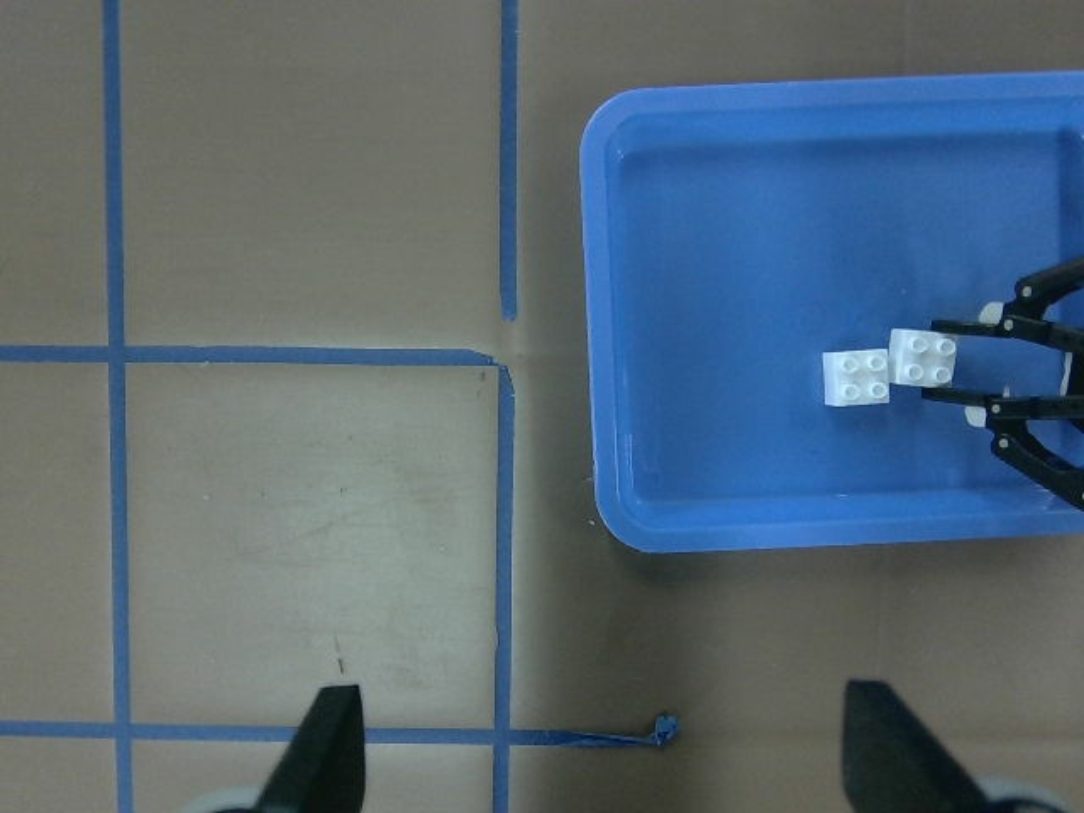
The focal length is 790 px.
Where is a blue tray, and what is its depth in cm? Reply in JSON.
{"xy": [773, 224], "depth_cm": 48.0}
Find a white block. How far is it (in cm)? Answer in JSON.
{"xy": [856, 373], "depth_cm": 46.6}
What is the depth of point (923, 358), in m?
0.462
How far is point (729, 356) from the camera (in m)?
0.485
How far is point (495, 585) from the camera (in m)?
0.494
